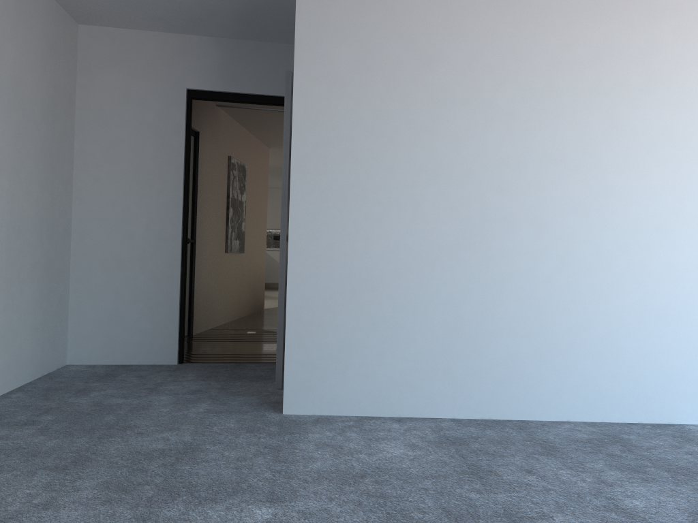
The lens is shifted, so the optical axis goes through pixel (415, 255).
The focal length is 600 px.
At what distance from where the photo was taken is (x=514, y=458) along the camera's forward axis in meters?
2.61

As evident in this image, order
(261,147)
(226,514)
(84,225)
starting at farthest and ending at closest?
1. (261,147)
2. (84,225)
3. (226,514)

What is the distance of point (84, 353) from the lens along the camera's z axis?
174 inches

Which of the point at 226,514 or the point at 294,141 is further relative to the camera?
the point at 294,141

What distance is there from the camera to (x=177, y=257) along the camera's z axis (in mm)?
4529

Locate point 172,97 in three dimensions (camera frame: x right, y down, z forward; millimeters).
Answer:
(-1825, -1191, 4522)

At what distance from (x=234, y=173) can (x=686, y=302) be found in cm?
564

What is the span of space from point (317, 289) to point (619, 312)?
1648mm

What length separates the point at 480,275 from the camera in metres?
3.25

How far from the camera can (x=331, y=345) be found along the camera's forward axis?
323 centimetres

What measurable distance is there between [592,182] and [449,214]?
800 millimetres

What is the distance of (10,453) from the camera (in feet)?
8.13

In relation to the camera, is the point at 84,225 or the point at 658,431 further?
the point at 84,225

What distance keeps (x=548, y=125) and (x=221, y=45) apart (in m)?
2.72

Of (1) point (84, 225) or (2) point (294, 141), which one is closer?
(2) point (294, 141)

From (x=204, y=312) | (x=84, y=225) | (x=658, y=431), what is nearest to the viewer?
(x=658, y=431)

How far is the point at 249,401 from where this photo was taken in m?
3.47

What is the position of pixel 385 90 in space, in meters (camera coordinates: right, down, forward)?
(-0.16, -0.89, 3.24)

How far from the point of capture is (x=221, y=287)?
23.2 feet

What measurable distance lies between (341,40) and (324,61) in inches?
5.9

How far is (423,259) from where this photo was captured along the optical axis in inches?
128

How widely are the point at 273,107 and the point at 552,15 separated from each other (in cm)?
416

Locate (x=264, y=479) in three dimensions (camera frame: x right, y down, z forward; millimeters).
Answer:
(-573, 852, 2275)
